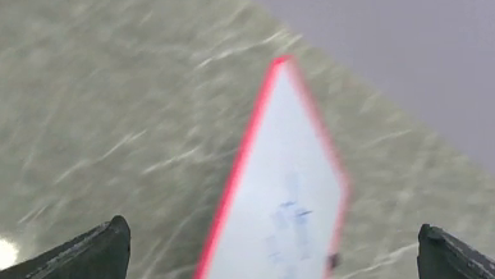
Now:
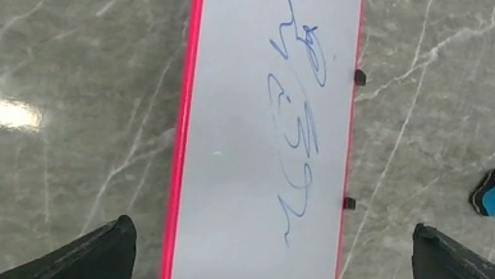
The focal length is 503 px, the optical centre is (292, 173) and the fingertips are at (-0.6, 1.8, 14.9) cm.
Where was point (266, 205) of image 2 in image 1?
out of view
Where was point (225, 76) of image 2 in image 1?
[239, 231]
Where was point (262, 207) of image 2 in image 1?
out of view
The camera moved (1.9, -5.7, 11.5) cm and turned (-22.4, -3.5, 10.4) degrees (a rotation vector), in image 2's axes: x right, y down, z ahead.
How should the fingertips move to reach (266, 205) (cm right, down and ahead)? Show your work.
Match in image 1: out of view, so can't triangulate
Depth ~ 40.4 cm
Right of the camera = (x - centre x) * depth / focal length = (266 - 292) * 40.4 / 503 = -2.1 cm
Down from the camera = (y - centre y) * depth / focal length = (205 - 173) * 40.4 / 503 = 2.6 cm
Offset = (right, down, depth) - fingertips = (-2.1, 2.6, 40.4) - (-0.6, 1.8, 14.9) = (-1.5, 0.8, 25.5) cm
Between the fingers? no
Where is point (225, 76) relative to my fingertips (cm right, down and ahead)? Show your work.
Match in image 1: (239, 231)
Lens distortion: small
Without the rotation = (239, 231) rotated by (22.4, 3.5, -10.4) degrees = (262, 38)
Shift in y = 38 - 76 = -38 px
Pixels from centre = 38 - 173 = -135 px
Depth = (focal length * move down - pixels from centre * move ahead) / shift = (503 * (-5.7) - (-135) * 11.5) / (-38) = (-2867.1 - (-1552.5)) / (-38) = -1314.6 / (-38) = 34.6 cm
Right of the camera = (x - centre x) * depth / focal length = (225 - 292) * 34.6 / 503 = -4.6 cm
Down from the camera = (y - centre y) * depth / focal length = (76 - 173) * 34.6 / 503 = -6.7 cm
Offset = (right, down, depth) - fingertips = (-4.6, -6.7, 34.6) - (-0.6, 1.8, 14.9) = (-4.0, -8.5, 19.7) cm
Between the fingers? no
